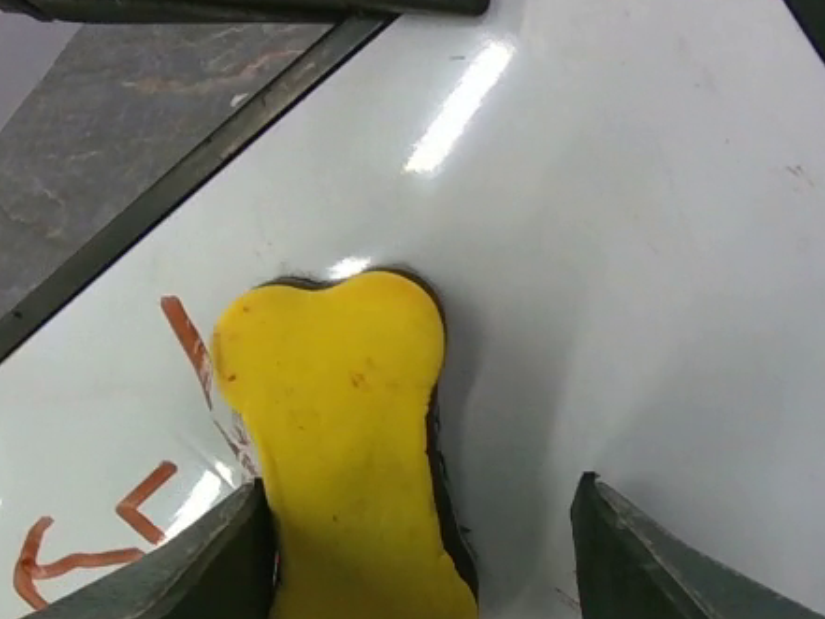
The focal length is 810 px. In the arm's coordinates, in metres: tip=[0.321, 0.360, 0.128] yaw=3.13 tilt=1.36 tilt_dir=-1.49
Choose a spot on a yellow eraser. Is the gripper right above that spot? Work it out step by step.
Yellow eraser: at (324, 348)
Going straight down, the gripper lands at: (425, 499)
Offset right in the picture ≈ -0.003 m
Offset up in the picture ≈ 0.015 m
Picture right, in the arm's axes = (cos(yaw), sin(yaw)) = (cos(3.13), sin(3.13)) = (-1.000, 0.012)
Picture up, in the arm's axes = (-sin(yaw), cos(yaw)) = (-0.012, -1.000)
Move = offset right · picture right + offset up · picture up = -0.003 · (-1.000, 0.012) + 0.015 · (-0.012, -1.000) = (0.003, -0.015) m
Target = tip + move = (0.321, 0.360) + (0.003, -0.015) = (0.324, 0.345) m
Distance to move = √(0.003² + (-0.015)²) = 0.015 m
Lined up (within 0.02 m)? 0.015 < 0.02, so yes
